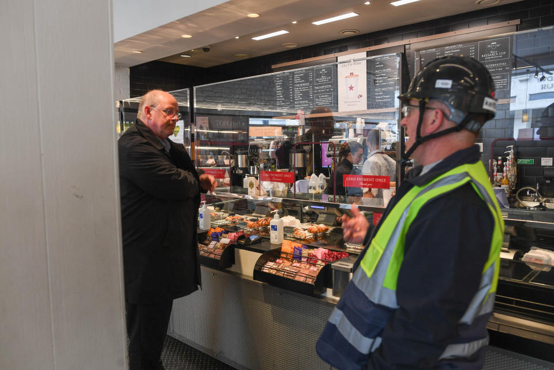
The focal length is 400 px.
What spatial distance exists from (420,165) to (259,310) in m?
1.79

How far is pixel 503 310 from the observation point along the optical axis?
1959 millimetres

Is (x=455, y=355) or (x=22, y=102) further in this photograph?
(x=455, y=355)

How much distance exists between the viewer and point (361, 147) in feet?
9.20

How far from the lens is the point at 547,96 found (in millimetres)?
2652

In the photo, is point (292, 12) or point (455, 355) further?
point (292, 12)

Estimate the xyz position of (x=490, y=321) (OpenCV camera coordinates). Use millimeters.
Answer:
(1005, 641, 1896)

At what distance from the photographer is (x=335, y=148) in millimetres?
2959

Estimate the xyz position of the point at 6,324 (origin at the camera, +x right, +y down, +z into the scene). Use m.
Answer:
(-0.47, 0.24, 0.70)

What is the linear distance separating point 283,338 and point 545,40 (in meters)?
2.51

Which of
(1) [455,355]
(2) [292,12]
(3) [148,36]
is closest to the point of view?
(1) [455,355]

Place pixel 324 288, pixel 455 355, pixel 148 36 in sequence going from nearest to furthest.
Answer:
pixel 455 355 < pixel 324 288 < pixel 148 36

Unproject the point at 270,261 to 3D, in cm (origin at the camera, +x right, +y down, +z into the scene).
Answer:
(-4, 54, 285)

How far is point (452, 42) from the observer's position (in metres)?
4.81

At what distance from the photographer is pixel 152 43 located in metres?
4.18

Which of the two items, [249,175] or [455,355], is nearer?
[455,355]

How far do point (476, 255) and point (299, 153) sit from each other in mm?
2128

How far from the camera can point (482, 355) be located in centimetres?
129

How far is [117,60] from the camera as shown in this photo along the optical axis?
202 inches

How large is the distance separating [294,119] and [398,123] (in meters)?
0.92

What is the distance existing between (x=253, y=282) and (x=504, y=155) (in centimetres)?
233

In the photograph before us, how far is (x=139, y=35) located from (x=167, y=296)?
262 centimetres

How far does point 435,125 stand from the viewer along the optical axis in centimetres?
131
